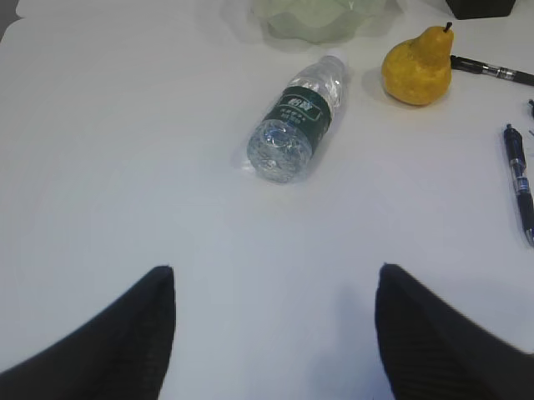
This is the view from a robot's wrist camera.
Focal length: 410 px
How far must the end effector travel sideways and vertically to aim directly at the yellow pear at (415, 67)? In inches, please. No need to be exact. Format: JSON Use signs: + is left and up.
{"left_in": -6, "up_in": 1}
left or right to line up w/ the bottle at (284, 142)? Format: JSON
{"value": "right"}
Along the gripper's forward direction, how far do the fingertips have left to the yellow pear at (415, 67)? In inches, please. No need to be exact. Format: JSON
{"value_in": 14}
